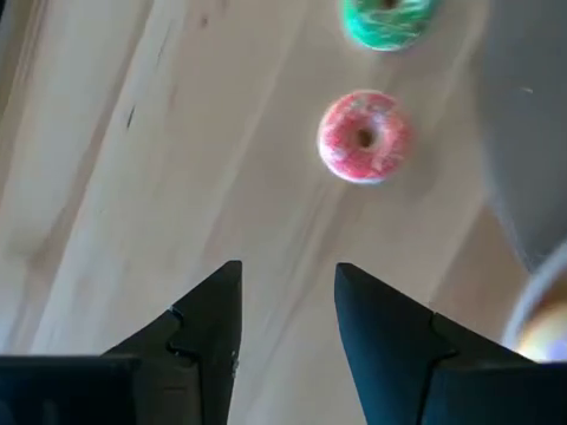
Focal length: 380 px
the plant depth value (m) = not in this picture
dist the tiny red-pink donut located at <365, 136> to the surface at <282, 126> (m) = 0.05
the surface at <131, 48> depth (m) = 0.23
